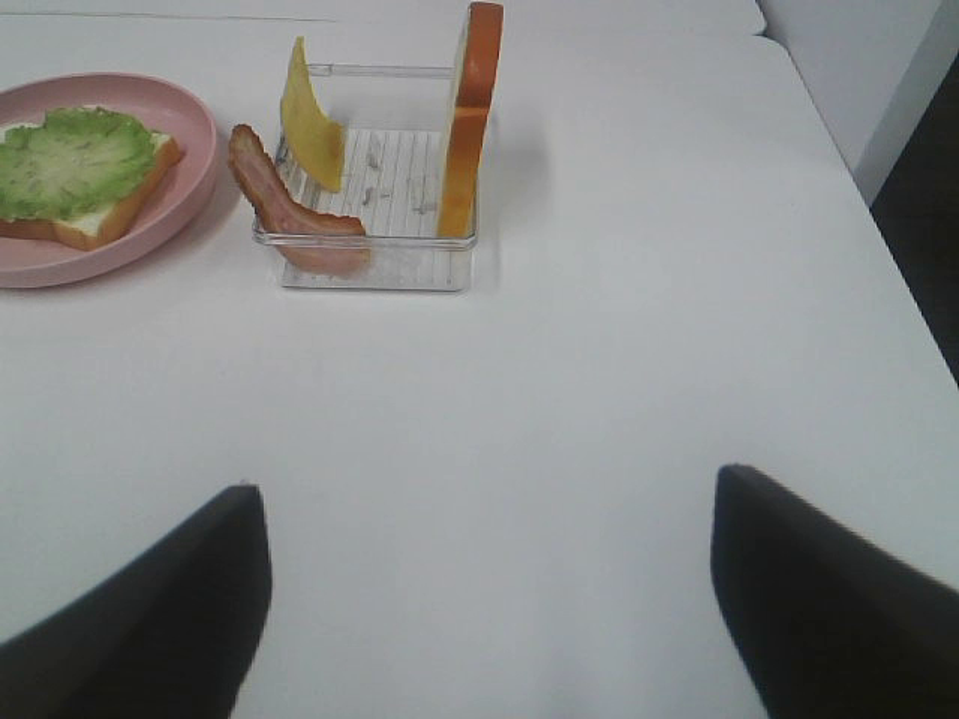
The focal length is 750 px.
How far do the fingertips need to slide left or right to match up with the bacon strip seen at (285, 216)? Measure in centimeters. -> left by 11.0
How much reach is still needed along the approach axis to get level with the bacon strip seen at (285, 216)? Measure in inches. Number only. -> 13.7
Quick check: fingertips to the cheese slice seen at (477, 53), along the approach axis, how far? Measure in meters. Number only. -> 0.347
